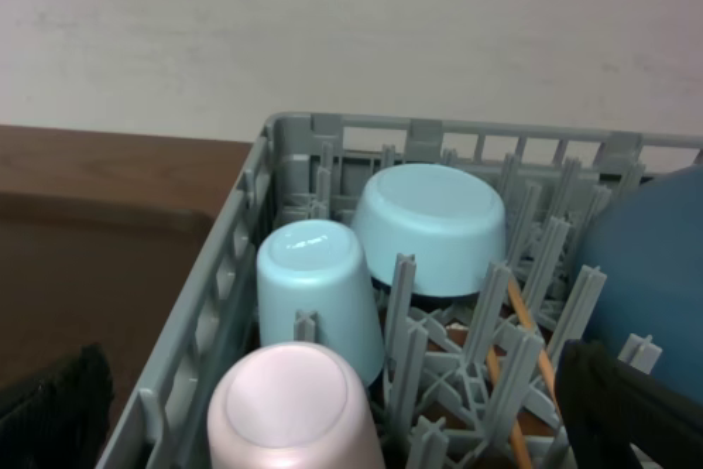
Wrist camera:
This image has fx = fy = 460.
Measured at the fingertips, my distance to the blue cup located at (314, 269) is 13 cm.
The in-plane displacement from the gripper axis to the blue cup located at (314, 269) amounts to 1 cm left and 5 cm down.
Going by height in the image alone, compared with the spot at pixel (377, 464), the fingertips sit higher.
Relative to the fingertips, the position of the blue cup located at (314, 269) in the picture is higher.
